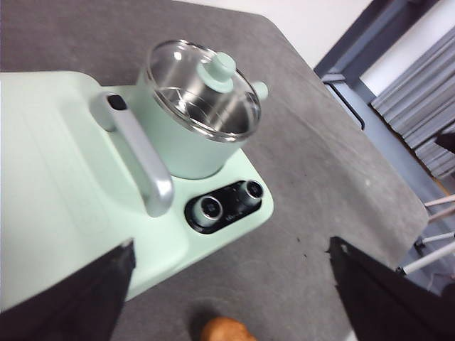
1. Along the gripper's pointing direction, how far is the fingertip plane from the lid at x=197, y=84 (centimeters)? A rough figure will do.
Looks like 29 cm.
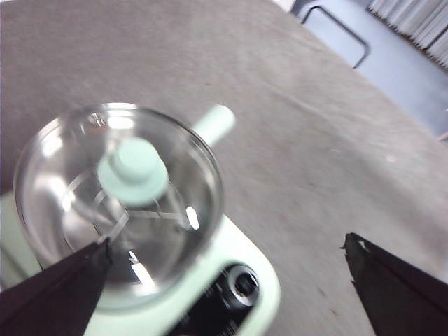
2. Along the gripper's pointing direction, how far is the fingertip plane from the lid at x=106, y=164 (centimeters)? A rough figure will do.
Looks like 11 cm.
